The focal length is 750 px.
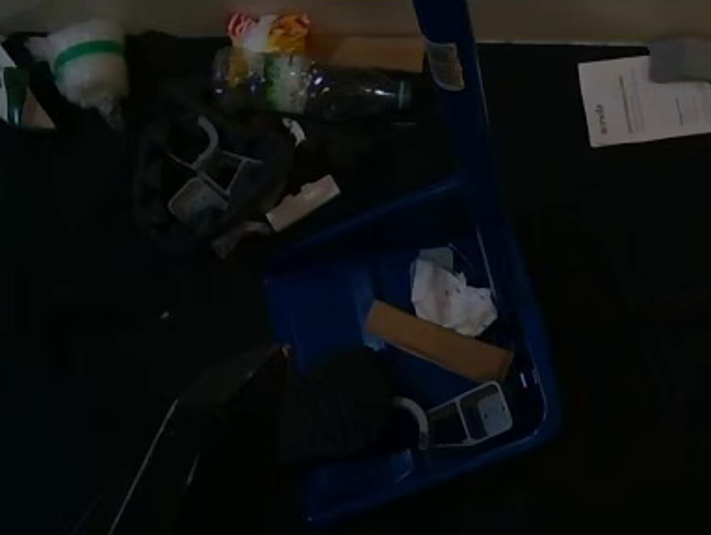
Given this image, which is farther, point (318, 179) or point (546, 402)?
point (318, 179)

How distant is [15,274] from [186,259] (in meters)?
0.197

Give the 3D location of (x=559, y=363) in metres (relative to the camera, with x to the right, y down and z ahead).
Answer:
(0.183, 0.086, 0.663)

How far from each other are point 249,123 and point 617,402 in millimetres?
455

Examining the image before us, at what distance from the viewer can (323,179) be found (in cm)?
76.5

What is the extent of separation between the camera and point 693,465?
60.6cm

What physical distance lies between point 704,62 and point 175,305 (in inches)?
22.68

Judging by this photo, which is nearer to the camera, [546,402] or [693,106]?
[546,402]

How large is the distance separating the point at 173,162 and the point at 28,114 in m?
0.184

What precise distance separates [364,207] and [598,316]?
252mm

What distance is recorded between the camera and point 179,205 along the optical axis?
0.788 metres

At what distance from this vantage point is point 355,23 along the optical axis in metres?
0.784

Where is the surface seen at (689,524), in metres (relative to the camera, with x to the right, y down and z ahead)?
(0.272, 0.210, 0.593)

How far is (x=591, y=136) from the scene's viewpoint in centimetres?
71.0

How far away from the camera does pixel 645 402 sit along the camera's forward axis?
63.2 cm

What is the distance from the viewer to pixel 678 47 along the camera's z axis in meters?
0.697

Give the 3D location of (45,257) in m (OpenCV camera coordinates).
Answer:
(-0.328, -0.012, 0.845)

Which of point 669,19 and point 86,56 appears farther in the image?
point 86,56

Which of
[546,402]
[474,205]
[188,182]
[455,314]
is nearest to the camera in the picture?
[474,205]

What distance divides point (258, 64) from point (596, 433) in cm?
49.0

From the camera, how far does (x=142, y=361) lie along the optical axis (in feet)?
2.554

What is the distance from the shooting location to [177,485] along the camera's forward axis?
76 mm

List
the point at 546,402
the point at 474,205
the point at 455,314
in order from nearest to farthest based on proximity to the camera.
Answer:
the point at 474,205 → the point at 546,402 → the point at 455,314
